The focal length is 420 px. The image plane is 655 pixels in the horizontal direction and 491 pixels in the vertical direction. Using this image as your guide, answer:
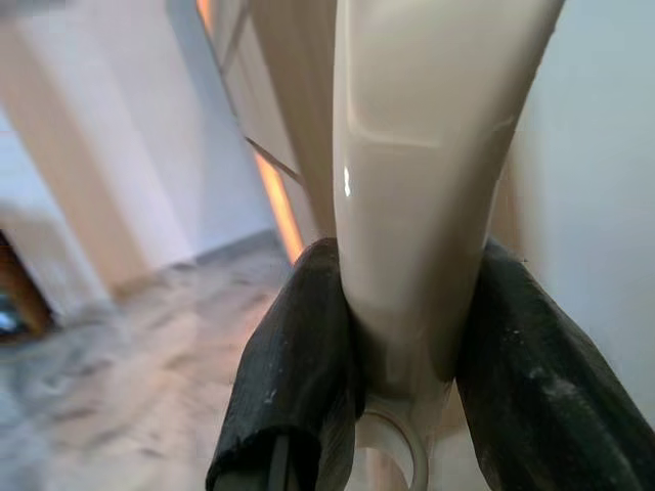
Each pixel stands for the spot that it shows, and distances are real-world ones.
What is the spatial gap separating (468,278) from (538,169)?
90.8 centimetres

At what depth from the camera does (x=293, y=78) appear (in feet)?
2.693

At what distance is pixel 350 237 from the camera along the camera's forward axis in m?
0.060

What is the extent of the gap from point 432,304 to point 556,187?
894mm

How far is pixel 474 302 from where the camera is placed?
64 millimetres

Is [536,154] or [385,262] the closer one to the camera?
[385,262]

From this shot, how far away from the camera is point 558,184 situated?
32.35 inches

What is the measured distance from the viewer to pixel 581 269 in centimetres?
84.3

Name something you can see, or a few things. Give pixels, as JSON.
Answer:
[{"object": "dustpan handle", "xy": [430, 152]}, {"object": "wooden cabinet", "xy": [265, 114]}]

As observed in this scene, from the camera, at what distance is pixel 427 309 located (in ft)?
0.204

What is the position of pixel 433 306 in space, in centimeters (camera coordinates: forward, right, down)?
(6.2, 1.6, 0.9)

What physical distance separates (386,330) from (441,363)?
13 mm

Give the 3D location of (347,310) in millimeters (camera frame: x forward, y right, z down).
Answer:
(65, 3, 11)

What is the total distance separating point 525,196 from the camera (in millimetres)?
899

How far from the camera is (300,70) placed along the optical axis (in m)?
0.818
